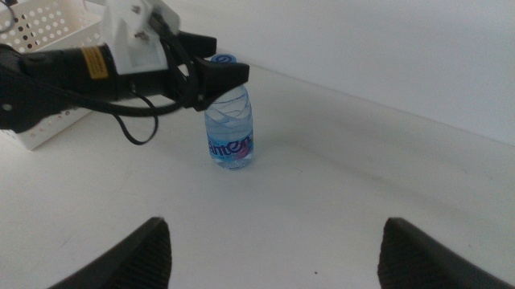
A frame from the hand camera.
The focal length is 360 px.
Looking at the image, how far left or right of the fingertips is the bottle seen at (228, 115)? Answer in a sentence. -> The lateral offset of the bottle seen at (228, 115) from the gripper fingertips is 4.6 centimeters to the left.
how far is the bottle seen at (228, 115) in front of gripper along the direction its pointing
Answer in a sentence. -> To be level with the bottle seen at (228, 115), the gripper must still advance 34.5 centimeters.
